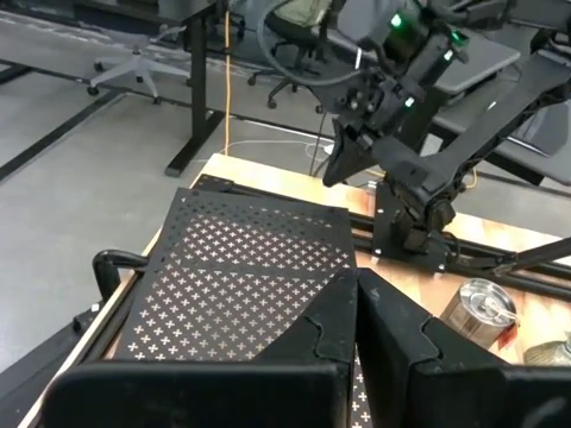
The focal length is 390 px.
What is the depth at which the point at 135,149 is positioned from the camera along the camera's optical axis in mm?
2198

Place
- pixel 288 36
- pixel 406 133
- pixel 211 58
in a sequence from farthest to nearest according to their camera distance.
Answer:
pixel 211 58
pixel 288 36
pixel 406 133

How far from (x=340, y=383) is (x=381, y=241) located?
2.020ft

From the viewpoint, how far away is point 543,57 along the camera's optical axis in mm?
501

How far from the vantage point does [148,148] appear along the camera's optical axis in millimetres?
2217

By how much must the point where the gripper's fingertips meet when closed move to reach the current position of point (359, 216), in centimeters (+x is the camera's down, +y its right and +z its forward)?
(-1.5, 11.4, 56.9)

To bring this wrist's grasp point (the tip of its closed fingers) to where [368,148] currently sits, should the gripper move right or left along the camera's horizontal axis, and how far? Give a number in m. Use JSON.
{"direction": "right", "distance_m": 0.074}

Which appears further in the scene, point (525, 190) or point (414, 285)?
point (525, 190)

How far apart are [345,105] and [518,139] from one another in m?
0.685

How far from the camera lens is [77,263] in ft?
5.095

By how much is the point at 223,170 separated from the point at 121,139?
1737 millimetres

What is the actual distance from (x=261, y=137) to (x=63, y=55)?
1.679 meters

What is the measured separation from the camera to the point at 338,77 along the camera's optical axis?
394 millimetres

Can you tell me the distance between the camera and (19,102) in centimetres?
238.0

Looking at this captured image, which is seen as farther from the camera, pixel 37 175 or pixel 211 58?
pixel 211 58

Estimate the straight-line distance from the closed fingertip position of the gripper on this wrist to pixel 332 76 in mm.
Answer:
332

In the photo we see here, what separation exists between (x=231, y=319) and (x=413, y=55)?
0.354 m

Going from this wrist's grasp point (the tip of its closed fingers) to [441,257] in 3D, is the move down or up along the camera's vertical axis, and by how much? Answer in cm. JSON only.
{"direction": "down", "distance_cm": 5.1}

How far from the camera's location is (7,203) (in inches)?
68.72

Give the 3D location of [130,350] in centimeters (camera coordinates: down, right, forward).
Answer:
(14.8, -16.7, 42.8)

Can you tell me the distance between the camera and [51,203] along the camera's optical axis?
1781 mm

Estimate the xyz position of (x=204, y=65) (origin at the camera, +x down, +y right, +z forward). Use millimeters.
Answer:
(-794, -432, 2107)

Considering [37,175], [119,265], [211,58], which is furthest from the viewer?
[211,58]

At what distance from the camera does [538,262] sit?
1.894 feet

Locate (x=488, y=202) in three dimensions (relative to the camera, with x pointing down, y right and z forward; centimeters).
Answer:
(-7.0, 125.2, 227.7)

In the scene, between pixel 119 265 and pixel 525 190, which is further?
pixel 525 190

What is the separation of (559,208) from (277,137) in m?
1.891
